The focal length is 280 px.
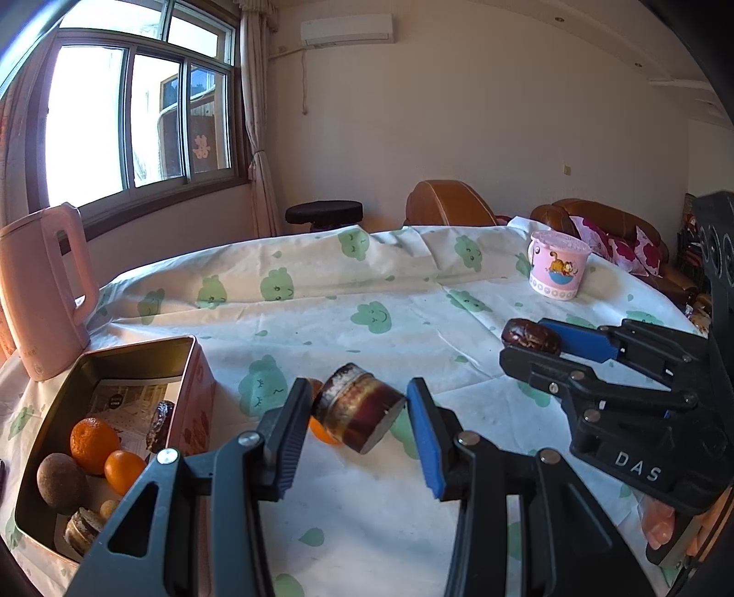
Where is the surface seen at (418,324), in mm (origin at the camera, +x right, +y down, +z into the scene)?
(63, 11, 297)

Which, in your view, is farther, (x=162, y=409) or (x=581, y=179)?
(x=581, y=179)

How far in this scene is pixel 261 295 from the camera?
348 mm

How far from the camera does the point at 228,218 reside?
1.79 metres

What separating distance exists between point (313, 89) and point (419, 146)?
3.507ft

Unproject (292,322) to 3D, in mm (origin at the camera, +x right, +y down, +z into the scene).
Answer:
(-73, 9, 305)

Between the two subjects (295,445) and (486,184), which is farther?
(486,184)

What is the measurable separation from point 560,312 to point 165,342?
17.98 inches

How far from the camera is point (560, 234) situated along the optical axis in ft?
1.18

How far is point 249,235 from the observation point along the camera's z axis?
211.8cm

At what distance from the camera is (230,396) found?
0.21 m

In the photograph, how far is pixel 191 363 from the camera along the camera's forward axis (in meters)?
0.18

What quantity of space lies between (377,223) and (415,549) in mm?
2511

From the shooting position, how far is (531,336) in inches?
5.06

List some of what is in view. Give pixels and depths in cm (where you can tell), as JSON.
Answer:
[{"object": "orange", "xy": [320, 429]}, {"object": "pink kettle", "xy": [44, 289]}, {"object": "cloud-print tablecloth", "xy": [367, 294], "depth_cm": 35.9}, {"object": "open tin", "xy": [183, 362]}, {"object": "pink cup", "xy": [557, 265], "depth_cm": 32.1}]

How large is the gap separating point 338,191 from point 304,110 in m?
0.84

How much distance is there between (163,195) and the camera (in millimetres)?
1134

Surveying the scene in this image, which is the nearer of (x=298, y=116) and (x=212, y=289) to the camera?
(x=212, y=289)
